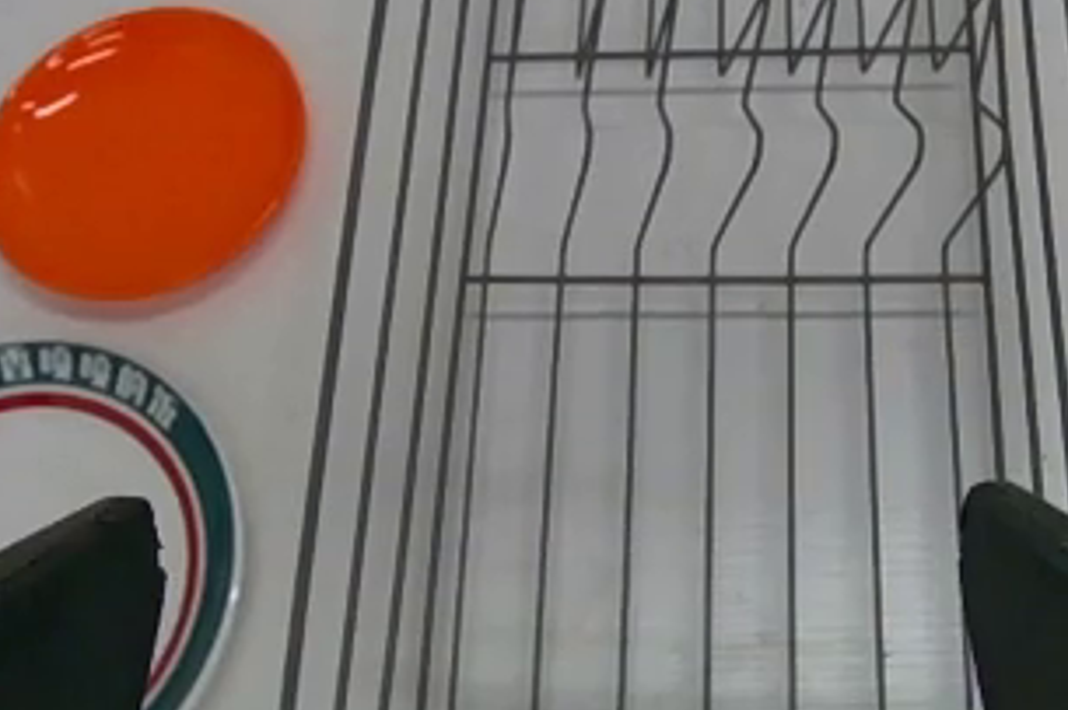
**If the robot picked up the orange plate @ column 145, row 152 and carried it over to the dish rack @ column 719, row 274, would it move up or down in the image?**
down

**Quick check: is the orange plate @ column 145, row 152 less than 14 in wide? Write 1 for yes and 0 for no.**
1

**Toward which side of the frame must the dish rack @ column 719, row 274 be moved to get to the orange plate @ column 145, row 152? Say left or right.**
left

